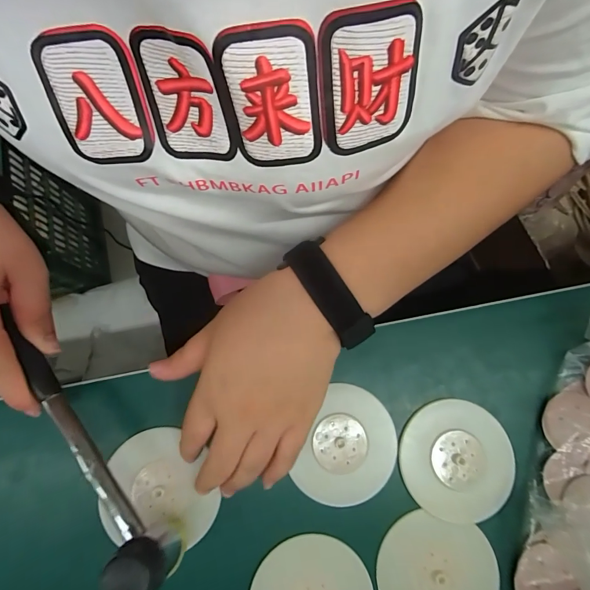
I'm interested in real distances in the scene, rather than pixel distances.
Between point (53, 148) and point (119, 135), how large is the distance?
36 millimetres

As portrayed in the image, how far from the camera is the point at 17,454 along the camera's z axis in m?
0.267

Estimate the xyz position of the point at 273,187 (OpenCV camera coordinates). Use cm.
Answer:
(-1.1, -5.6, 18.7)

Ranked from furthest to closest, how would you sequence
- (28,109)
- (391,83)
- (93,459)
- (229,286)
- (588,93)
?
(229,286) > (93,459) > (588,93) > (28,109) > (391,83)

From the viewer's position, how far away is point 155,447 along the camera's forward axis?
0.271 meters

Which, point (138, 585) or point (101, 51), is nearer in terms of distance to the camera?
point (101, 51)

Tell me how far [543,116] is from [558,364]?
0.190 m

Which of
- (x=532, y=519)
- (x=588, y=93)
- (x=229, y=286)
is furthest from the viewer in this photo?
(x=229, y=286)

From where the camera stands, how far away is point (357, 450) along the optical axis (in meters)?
0.269

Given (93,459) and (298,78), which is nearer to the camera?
(298,78)

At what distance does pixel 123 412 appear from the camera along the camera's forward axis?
0.276 meters

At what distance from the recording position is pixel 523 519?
261 mm

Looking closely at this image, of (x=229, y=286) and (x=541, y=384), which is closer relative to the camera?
(x=541, y=384)

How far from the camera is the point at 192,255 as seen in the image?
0.321m

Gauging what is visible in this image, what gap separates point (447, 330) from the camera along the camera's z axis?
0.301m

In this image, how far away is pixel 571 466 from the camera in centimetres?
25.5

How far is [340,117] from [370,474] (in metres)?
0.242

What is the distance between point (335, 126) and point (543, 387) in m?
0.262

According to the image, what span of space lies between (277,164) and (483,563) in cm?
30.4

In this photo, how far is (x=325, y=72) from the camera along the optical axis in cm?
14.4

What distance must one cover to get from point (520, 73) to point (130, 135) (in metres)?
0.208

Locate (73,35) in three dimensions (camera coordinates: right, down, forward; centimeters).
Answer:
(-9.1, -10.7, 14.7)

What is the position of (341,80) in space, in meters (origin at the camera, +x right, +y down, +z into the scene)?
(0.019, -0.086, 0.144)
